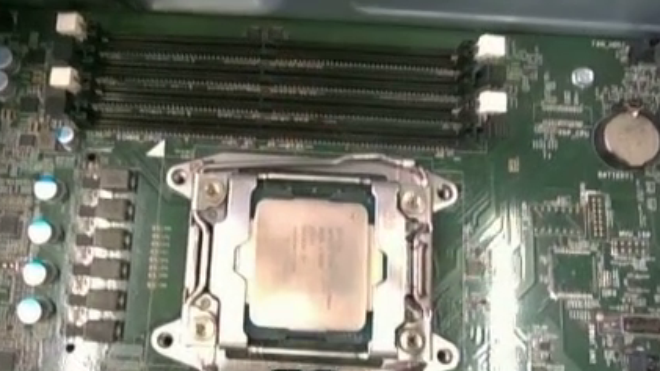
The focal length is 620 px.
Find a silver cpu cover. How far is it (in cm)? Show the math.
Pixel: (301, 279)
Opposite edges: (186, 266), (431, 269)
Apparent size = sqrt((431 - 186)^2 + (269 - 266)^2) = 245 px
Real size: about 8.2 cm
Distance = focal length * real size / apparent size = 620 * 8.2 / 245 = 20.8 cm
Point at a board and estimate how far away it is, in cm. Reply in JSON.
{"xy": [566, 251], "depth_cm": 21.7}
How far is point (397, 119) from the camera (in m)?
0.225
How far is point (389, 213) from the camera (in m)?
0.212
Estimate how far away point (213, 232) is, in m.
0.212
